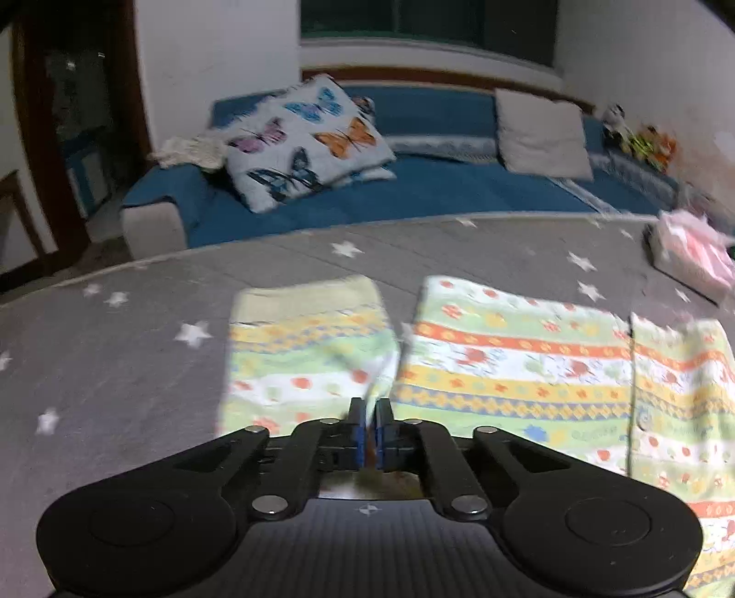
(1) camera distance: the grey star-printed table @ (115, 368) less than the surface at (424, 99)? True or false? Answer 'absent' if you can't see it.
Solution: True.
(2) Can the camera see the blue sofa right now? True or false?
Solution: True.
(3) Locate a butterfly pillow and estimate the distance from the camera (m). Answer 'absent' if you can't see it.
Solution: (308, 143), 1.113m
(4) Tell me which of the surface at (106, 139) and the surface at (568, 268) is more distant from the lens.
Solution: The surface at (106, 139).
